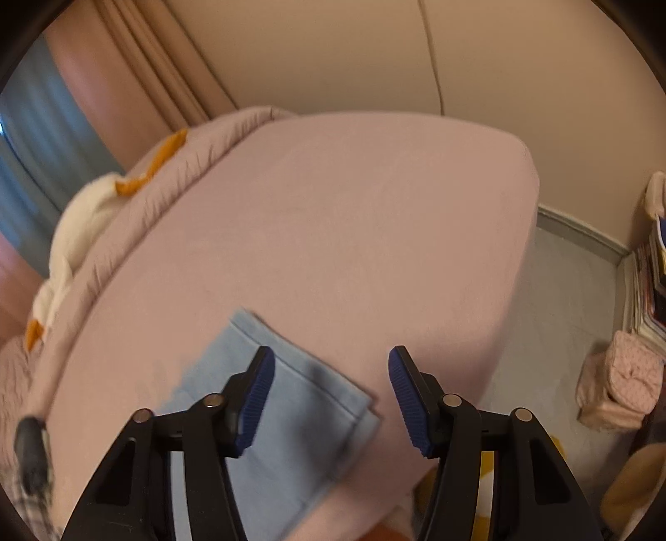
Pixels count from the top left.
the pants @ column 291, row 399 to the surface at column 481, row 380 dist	129 millimetres
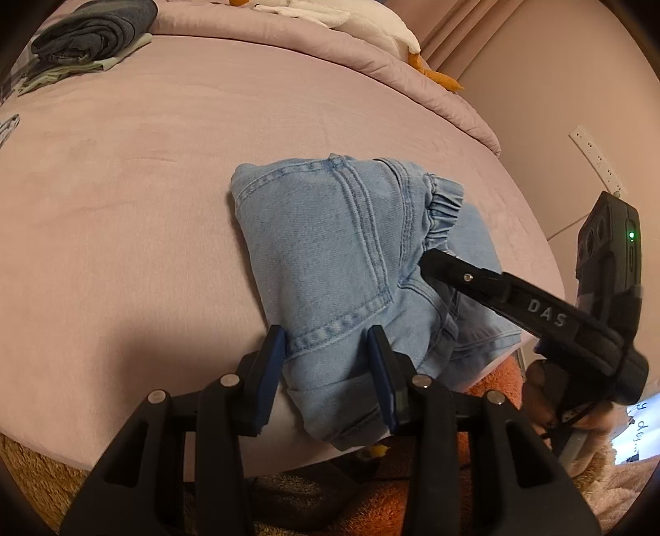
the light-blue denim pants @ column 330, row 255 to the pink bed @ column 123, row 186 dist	156 millimetres
